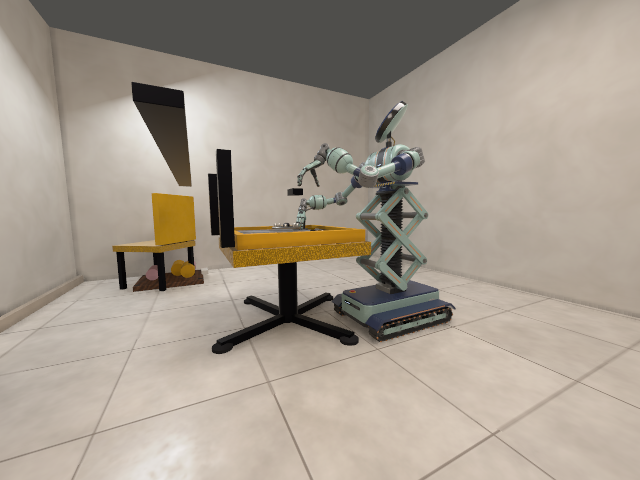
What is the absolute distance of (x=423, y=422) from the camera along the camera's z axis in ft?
2.958

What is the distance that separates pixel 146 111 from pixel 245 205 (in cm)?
298.6

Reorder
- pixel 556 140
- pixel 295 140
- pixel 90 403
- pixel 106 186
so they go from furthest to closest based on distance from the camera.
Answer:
pixel 295 140 > pixel 106 186 > pixel 556 140 > pixel 90 403

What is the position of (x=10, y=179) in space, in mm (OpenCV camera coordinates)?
(-2267, -443, 1879)

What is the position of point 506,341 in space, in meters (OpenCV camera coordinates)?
(1.060, 0.577, 1.458)

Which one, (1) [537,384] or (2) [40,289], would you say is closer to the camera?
(1) [537,384]

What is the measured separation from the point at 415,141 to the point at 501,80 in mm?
1096

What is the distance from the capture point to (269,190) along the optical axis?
3658 mm

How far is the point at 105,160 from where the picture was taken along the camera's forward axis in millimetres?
2833

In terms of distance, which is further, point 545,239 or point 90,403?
point 545,239

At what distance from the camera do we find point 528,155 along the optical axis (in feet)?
7.497

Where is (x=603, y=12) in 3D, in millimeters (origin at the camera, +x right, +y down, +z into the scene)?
(2024, -1624, 1832)

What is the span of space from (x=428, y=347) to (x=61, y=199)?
11.668 feet

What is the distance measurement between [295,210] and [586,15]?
3.291 metres

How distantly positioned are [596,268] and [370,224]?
5.799 feet

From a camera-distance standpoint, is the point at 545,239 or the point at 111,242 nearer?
the point at 545,239

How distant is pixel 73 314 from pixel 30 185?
1.156m

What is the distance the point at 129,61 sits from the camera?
2847mm

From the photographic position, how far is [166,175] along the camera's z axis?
121.88 inches

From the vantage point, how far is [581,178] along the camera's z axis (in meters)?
1.982

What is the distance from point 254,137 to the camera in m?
3.503

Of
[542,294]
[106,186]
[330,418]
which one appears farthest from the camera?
[106,186]

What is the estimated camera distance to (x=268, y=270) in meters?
3.330
